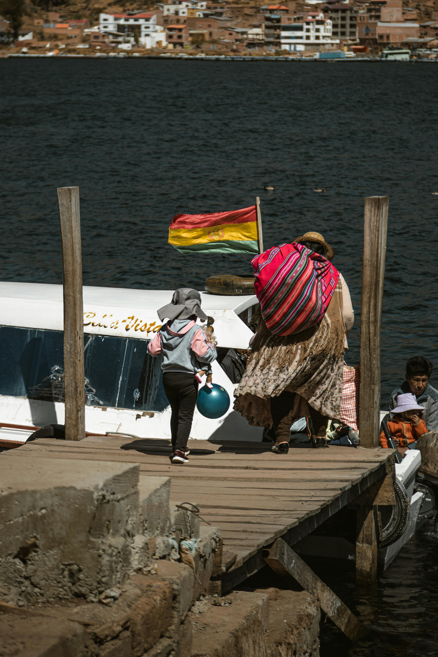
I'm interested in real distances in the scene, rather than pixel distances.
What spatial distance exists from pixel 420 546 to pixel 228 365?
2.90 metres

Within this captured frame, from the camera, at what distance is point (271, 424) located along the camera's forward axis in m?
14.2

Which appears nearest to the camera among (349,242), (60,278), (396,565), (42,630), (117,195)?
(42,630)

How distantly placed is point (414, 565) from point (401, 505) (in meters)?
1.94

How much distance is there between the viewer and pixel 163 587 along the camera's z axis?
7.71 metres

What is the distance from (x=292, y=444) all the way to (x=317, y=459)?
1.29 meters

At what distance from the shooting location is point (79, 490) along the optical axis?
6941 millimetres

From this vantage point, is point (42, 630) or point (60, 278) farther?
point (60, 278)

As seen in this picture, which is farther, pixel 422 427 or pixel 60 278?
pixel 60 278

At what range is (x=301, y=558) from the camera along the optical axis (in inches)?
635

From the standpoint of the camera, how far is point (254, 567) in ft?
35.3

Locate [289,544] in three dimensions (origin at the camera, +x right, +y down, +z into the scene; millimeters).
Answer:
(513, 1572, 11820)

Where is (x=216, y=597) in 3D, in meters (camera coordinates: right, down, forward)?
(-0.01, 1.59, 9.62)

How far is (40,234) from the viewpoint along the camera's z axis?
53594 mm

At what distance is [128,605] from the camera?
720 cm

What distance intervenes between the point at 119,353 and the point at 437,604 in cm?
486

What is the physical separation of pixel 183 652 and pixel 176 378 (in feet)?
19.1

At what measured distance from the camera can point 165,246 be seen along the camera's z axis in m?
50.5

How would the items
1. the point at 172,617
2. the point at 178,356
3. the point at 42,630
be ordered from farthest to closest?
the point at 178,356
the point at 172,617
the point at 42,630

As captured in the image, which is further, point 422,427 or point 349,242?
point 349,242

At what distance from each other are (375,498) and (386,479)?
35 centimetres

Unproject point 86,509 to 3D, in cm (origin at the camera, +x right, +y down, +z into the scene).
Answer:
(-57, 78, 698)

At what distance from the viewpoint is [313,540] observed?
651 inches
